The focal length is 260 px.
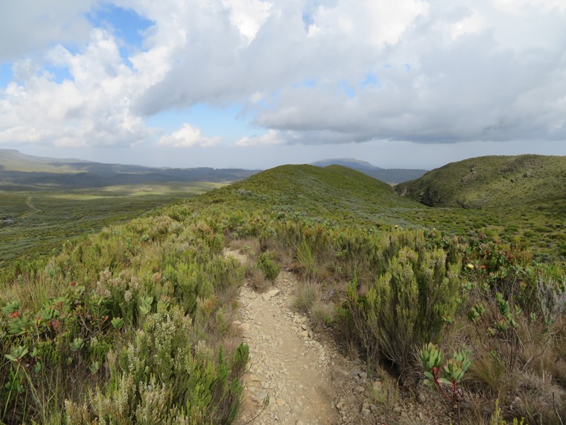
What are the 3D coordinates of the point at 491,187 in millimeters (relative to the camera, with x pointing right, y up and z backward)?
(55405, 6641, -68125)

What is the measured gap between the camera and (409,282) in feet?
10.1

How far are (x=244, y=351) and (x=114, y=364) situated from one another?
1.23 metres

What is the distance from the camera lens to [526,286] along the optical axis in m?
3.39

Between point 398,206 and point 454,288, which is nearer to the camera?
point 454,288

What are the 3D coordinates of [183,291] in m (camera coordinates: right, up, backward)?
(-1.45, -1.16, -3.73)

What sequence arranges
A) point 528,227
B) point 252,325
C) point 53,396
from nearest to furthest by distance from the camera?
point 53,396 → point 252,325 → point 528,227

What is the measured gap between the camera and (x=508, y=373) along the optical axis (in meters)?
2.14

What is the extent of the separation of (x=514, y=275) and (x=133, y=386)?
15.5 ft

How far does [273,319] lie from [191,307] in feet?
4.32

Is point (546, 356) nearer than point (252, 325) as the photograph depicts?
Yes

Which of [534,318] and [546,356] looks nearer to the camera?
[546,356]

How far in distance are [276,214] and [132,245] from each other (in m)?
7.97

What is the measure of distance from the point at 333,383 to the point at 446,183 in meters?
91.8

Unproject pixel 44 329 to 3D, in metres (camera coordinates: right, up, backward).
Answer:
(-2.21, -1.08, -2.37)

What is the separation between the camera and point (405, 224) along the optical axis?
28.7 meters

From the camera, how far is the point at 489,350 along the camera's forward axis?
8.16ft

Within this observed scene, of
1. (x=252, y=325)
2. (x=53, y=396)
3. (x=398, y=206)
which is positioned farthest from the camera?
(x=398, y=206)

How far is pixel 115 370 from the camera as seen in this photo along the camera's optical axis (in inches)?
76.0

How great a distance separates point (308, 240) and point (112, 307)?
4.39 m

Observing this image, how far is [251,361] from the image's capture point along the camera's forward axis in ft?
10.3

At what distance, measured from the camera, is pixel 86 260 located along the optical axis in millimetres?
5043

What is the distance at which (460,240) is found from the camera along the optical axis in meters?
5.33
